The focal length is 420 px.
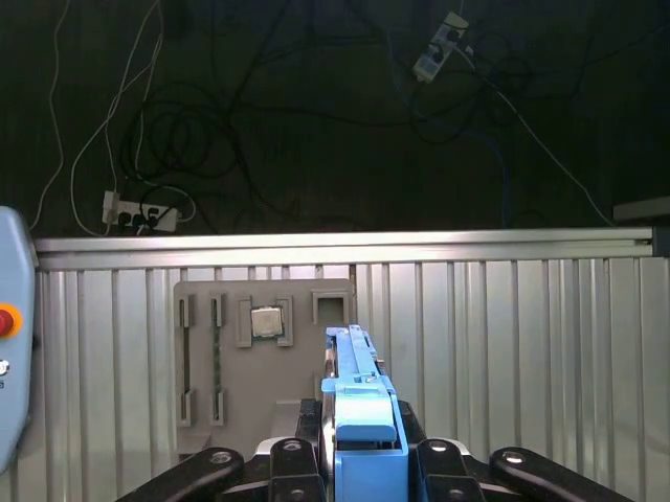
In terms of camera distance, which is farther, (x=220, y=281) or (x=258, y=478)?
(x=220, y=281)

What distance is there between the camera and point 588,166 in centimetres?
137.2

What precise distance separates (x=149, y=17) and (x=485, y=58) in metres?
1.082

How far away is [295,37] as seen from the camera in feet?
4.268

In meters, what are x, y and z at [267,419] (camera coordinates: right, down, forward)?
(-0.079, 0.190, 0.481)

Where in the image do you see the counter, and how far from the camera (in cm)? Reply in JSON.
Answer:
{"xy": [503, 335], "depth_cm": 50.3}

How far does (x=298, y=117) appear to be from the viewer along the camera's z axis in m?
1.307

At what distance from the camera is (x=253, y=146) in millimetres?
1300

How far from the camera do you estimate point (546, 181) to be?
4.484 ft

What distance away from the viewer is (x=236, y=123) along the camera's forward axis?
129.7 cm

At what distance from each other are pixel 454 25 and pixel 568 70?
41.1 centimetres

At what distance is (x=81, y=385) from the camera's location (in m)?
0.477

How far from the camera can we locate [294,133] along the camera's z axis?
1307mm

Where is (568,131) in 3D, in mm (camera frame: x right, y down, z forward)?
(779, -418, 1366)

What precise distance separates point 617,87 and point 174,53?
4.768ft

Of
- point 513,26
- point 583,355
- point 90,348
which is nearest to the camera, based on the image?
point 90,348

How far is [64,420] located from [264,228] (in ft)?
2.885

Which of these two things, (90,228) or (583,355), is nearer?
(583,355)
